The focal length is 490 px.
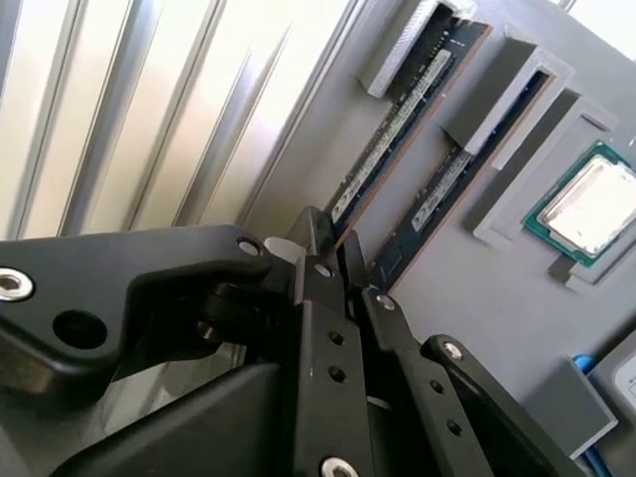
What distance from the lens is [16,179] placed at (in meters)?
0.183

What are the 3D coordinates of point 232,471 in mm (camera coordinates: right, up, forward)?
(-11, -31, 63)

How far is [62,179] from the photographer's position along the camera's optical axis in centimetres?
18.3

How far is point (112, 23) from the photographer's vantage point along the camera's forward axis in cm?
16.0

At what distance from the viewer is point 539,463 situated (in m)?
0.090

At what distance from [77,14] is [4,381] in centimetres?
13.9

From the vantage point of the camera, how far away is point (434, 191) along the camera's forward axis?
0.177m

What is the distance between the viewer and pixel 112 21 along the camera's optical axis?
160 mm

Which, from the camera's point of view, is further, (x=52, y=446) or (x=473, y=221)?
(x=473, y=221)

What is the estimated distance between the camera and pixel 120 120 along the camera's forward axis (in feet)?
0.571

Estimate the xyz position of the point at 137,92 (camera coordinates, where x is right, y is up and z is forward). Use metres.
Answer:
(-0.063, 0.050, 0.170)

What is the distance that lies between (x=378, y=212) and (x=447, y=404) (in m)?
0.111

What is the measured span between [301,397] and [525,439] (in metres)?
0.052

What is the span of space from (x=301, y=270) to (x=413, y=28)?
0.250 feet

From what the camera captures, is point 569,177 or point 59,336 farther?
point 569,177

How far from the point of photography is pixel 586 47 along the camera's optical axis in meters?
0.167

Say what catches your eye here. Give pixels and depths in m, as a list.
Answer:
- processor chip (599, 202): 0.180 m

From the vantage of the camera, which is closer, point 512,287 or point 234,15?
point 234,15
